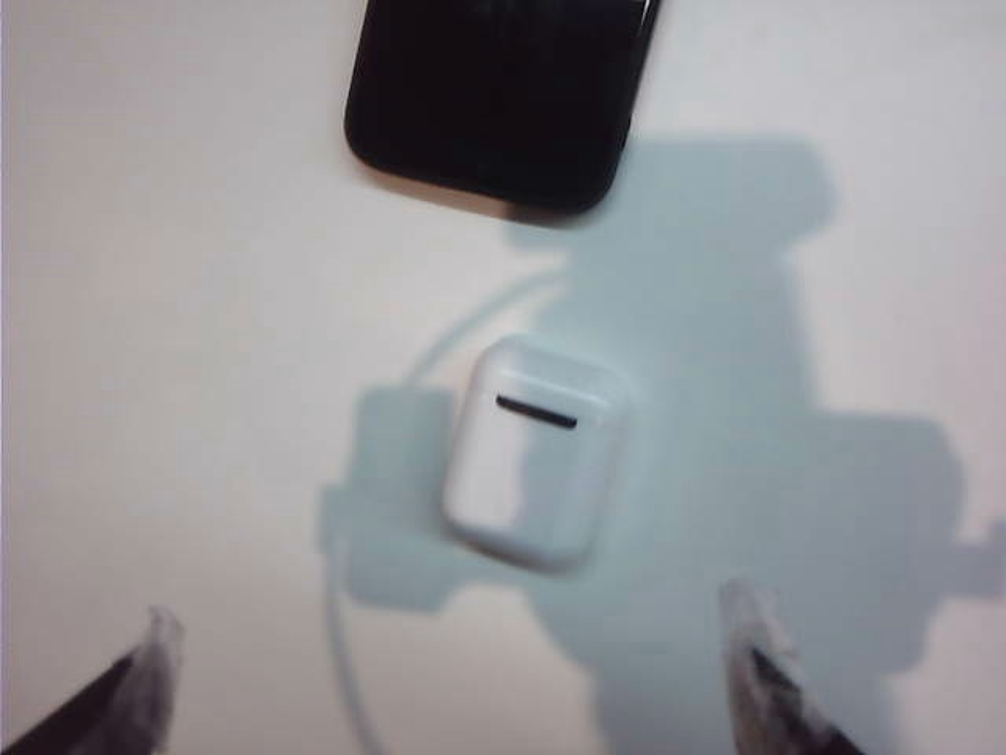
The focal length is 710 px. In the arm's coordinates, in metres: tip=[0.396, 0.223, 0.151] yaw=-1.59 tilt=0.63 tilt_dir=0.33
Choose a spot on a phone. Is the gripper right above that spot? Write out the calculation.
Phone: at (497, 98)
Spot straight below the gripper: (569, 534)
Error right in the image ≈ -0.022 m
Error up in the image ≈ 0.116 m
Image right, in the arm's axes = (cos(yaw), sin(yaw)) = (cos(-1.59), sin(-1.59)) = (-0.019, -1.000)
Image up, in the arm's axes = (-sin(yaw), cos(yaw)) = (1.000, -0.019)
Move = error right * image right + error up * image up = -0.022 * (-0.019, -1.000) + 0.116 * (1.000, -0.019) = (0.116, 0.020) m
Target = tip + move = (0.396, 0.223) + (0.116, 0.020) = (0.512, 0.243) m
Length of the move = sqrt(0.116^2 + 0.020^2) = 0.118 m
Lined up (within 0.02 m)? 0.118 >= 0.02, so no
